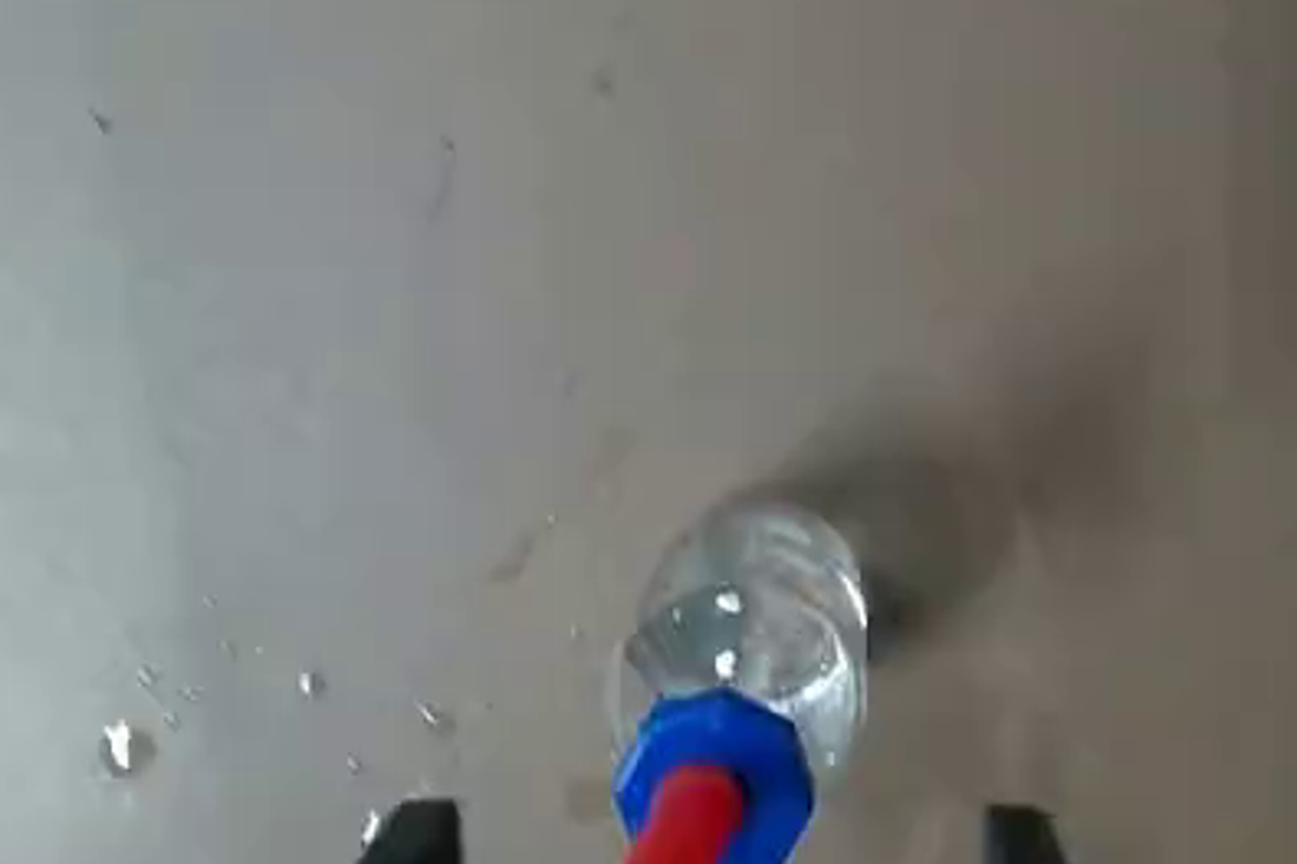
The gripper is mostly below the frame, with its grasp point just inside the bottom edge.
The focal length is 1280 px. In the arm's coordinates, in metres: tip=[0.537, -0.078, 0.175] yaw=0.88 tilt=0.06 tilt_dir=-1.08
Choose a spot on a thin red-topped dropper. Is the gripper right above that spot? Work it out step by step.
Thin red-topped dropper: at (697, 809)
Going straight down, the gripper lands at: (779, 529)
Gap right in the image ≈ -0.009 m
Gap up in the image ≈ -0.023 m
Image right, in the arm's axes = (cos(yaw), sin(yaw)) = (cos(0.88), sin(0.88)) = (0.637, 0.771)
Image up, in the arm's axes = (-sin(yaw), cos(yaw)) = (-0.771, 0.637)
Move = gap right · image right + gap up · image up = -0.009 · (0.637, 0.771) + (-0.023) · (-0.771, 0.637) = (0.012, -0.022) m
New position = tip + move = (0.537, -0.078) + (0.012, -0.022) = (0.549, -0.100) m
Length of the move = √(0.012² + (-0.022)²) = 0.025 m
Lined up (within 0.02 m)? 0.025 ≥ 0.02, so no
